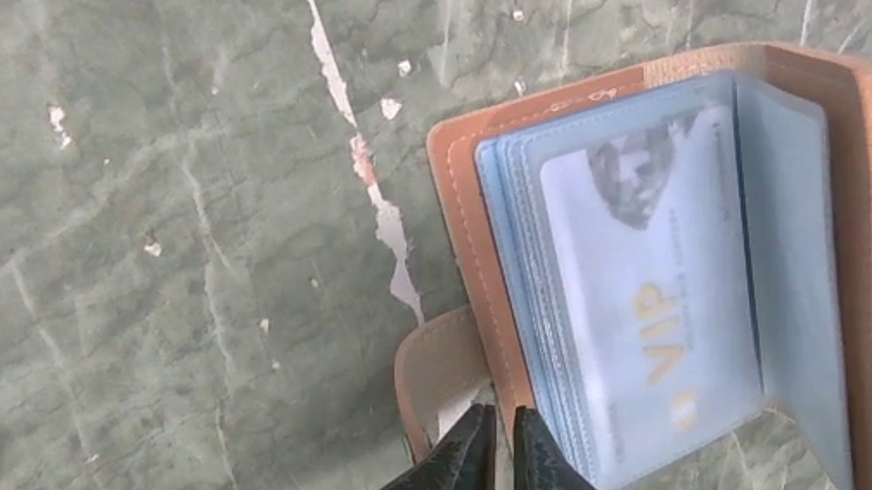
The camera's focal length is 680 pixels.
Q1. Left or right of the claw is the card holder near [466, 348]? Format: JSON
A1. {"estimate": "left"}

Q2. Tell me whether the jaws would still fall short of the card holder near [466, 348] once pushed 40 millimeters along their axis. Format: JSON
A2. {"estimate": false}

